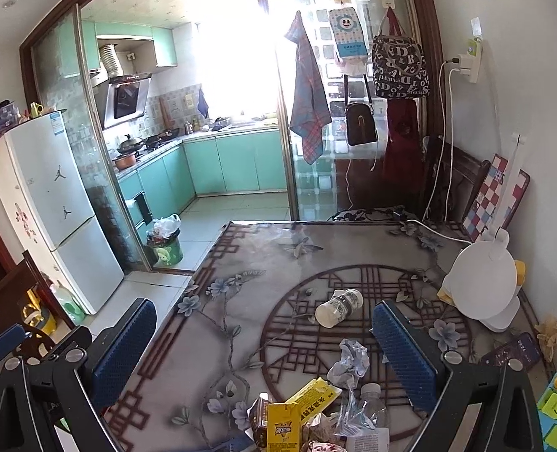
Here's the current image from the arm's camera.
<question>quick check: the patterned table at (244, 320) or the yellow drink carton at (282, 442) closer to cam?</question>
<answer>Looking at the patterned table at (244, 320) and the yellow drink carton at (282, 442), the camera sits closer to the yellow drink carton.</answer>
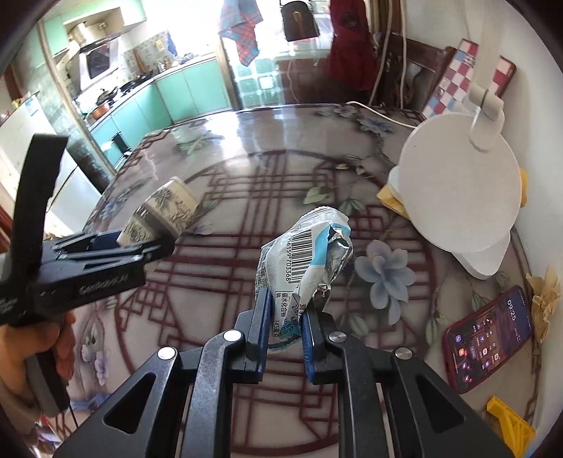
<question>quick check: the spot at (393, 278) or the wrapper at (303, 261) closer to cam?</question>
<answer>Looking at the spot at (393, 278) and the wrapper at (303, 261), the camera sits closer to the wrapper at (303, 261).</answer>
